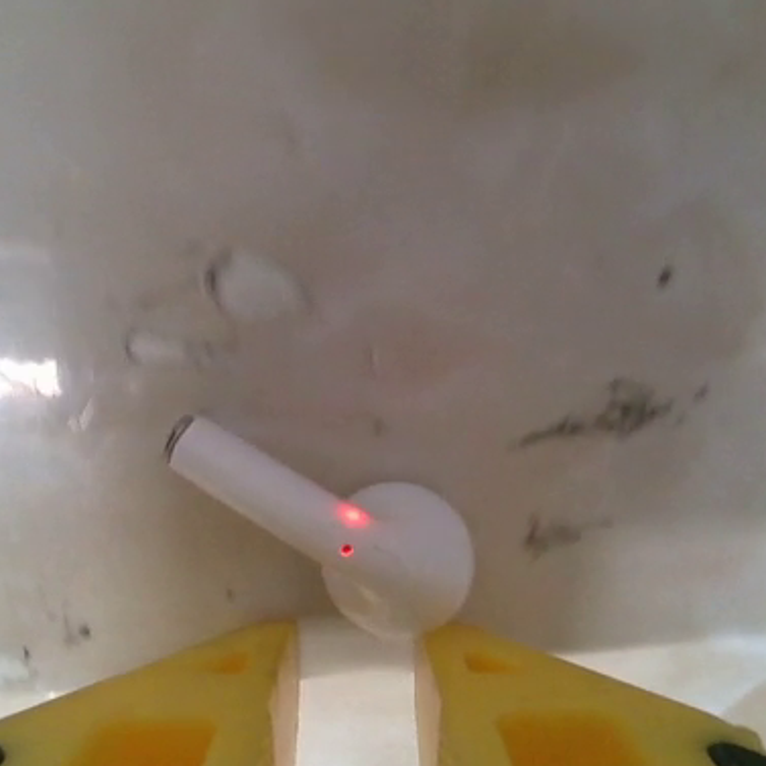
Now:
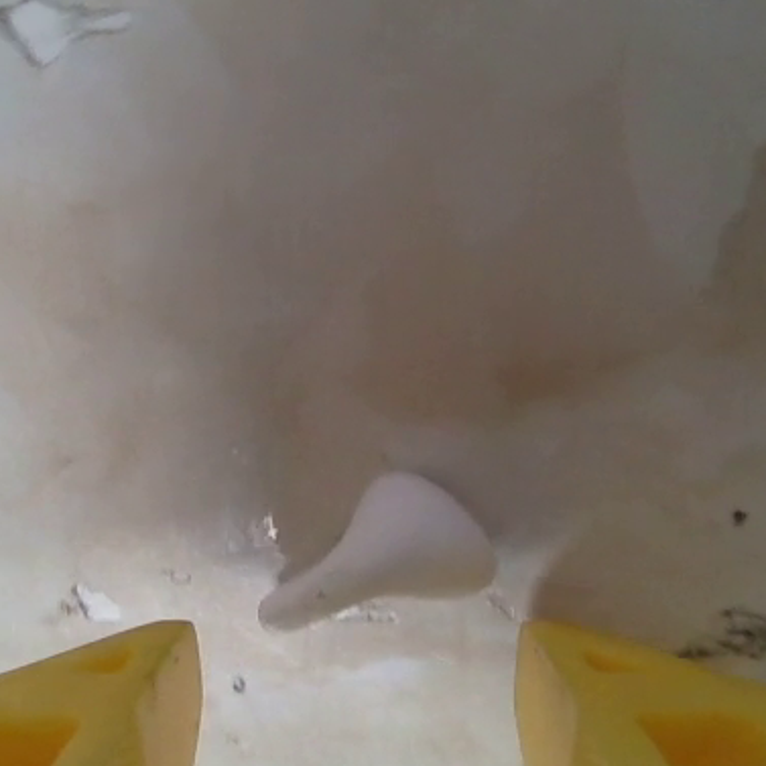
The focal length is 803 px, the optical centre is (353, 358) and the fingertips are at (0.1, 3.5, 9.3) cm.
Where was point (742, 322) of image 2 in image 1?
[756, 43]
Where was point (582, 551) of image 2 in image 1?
[497, 299]
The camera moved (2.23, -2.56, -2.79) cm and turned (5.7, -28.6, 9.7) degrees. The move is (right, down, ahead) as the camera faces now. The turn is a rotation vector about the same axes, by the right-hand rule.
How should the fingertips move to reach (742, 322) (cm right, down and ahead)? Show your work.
Match in image 1: (756, 43)
Lens distortion: small
With the camera's turn undone = (756, 43) rotated by (-5.7, 28.6, -9.7) degrees = (1355, -134)
Shift in x = 1355 − 742 = 613 px
Pixels from centre = 1355 − 353 = 1002 px
Depth = (focal length × move right − pixels from centre × move ahead) ÷ shift = (803 × 2.23 − 1002 × (-2.79)) ÷ 613 = (1790.69 − (-2795.58)) ÷ 613 = 4586.27 ÷ 613 = 7.5 cm
Right of the camera = (x − centre x) × depth ÷ focal length = (742 − 353) × 7.5 ÷ 803 = 3.6 cm
Down from the camera = (y − centre y) × depth ÷ focal length = (322 − 358) × 7.5 ÷ 803 = -0.3 cm
Offset = (right, down, depth) − fingertips = (3.6, -0.3, 7.5) − (0.1, 3.5, 9.3) = (3.5, -3.8, -1.8) cm
Between the fingers? no
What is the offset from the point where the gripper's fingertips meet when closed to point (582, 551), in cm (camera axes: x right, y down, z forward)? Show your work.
Match in image 1: (497, 299)
Lens distortion: small
With the camera's turn undone = (497, 299) rotated by (-5.7, 28.6, -9.7) degrees = (984, 306)
Shift in x = 984 − 582 = 402 px
Pixels from centre = 984 − 353 = 631 px
Depth = (focal length × move right − pixels from centre × move ahead) ÷ shift = (803 × 2.23 − 631 × (-2.79)) ÷ 402 = (1790.69 − (-1760.49)) ÷ 402 = 3551.18 ÷ 402 = 8.8 cm
Right of the camera = (x − centre x) × depth ÷ focal length = (582 − 353) × 8.8 ÷ 803 = 2.5 cm
Down from the camera = (y − centre y) × depth ÷ focal length = (551 − 358) × 8.8 ÷ 803 = 2.1 cm
Offset = (right, down, depth) − fingertips = (2.5, 2.1, 8.8) − (0.1, 3.5, 9.3) = (2.4, -1.4, -0.5) cm
Between the fingers? maybe
